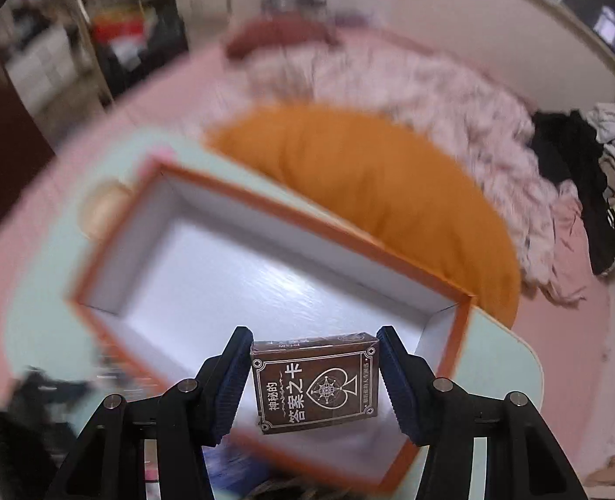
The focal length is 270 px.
Between the orange box at (270, 281) and the card deck at (316, 383), which is nearer the lens?
card deck
From the camera, how far is point (183, 409), in mm? A rough figure will do. Digits only.
63
Along the viewing direction, how far away is point (304, 423), in mm? A rough figure will do. Digits only.
96
Give the depth of point (427, 222) relative to the camera. Measure in mm. A rough figure will do. Digits only.
227
From where this photo was taken, how far away is point (423, 313), in mm? A rough figure will do. Digits only.
197
is point (315, 90) behind point (343, 260) depth-wise
Return a boolean.
True
Guess how far point (447, 392) is from the lens. Measure in mm. A rough figure will do. Digits only.
67
